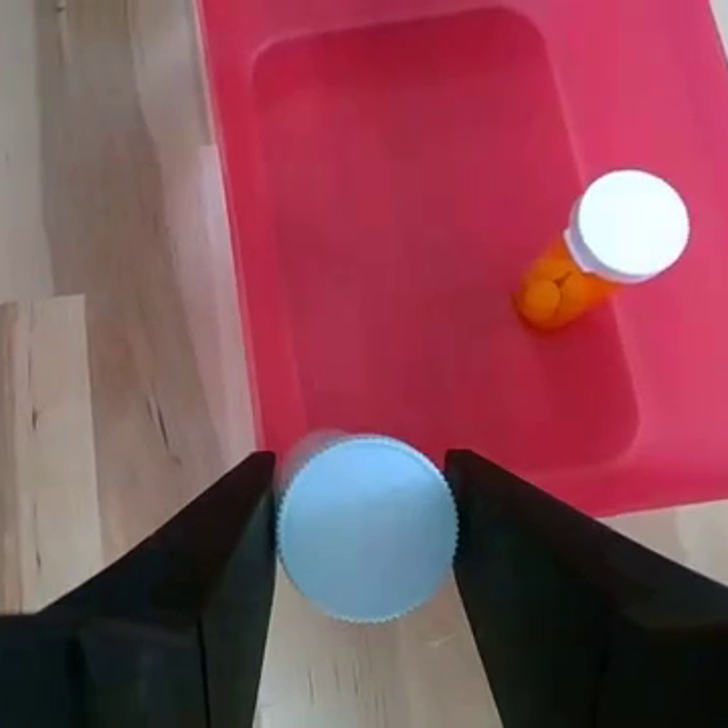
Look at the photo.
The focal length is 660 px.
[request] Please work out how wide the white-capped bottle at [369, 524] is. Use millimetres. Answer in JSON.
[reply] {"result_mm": 25}
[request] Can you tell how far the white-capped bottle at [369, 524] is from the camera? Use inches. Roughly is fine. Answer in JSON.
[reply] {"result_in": 4}
